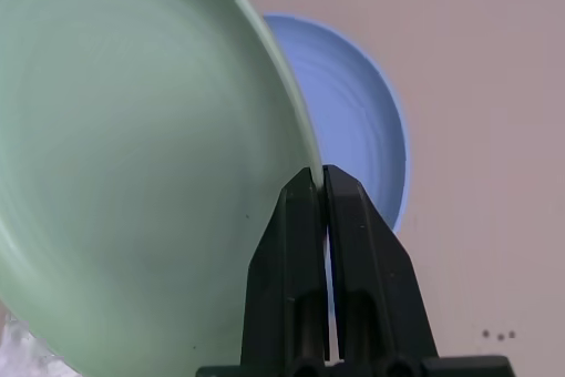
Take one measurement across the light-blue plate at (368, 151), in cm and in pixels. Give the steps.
Actual size ≈ 12.4 cm
Edges: (317, 23), (399, 226)
Apparent size = √((399 − 317)² + (226 − 23)²) = 219 px
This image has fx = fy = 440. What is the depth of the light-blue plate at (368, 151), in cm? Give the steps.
Distance from the camera = focal length × actual size / apparent size = 440 × 12.4 / 219 = 24.9 cm
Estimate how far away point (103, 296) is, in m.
0.185
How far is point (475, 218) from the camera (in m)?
0.217
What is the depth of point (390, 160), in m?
0.230
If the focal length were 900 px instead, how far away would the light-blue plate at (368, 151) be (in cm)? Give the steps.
Distance from the camera = focal length × actual size / apparent size = 900 × 12.4 / 219 = 51.0 cm
